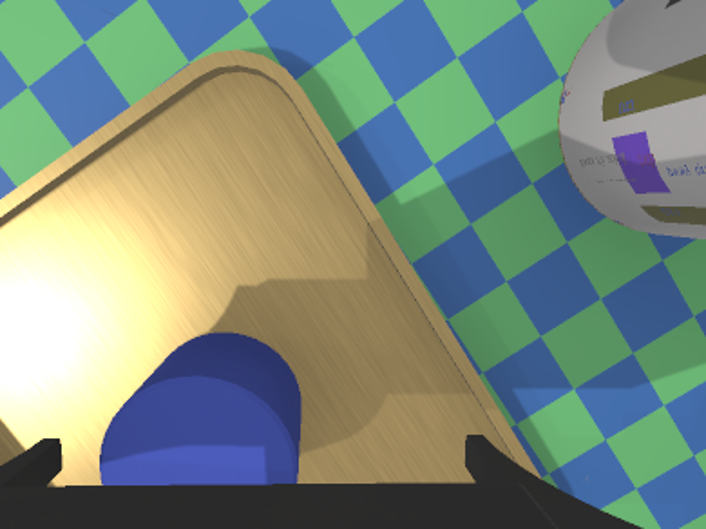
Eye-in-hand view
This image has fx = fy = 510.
the cylinder at 209,419 distance from viewpoint	11.1 centimeters.
lens-to-tray at 180,267 distance	14.6 centimeters.
the point at 245,328 distance from viewpoint	14.9 centimeters.
direct distance the tray at 180,267–the cylinder at 209,419	5.2 centimeters.
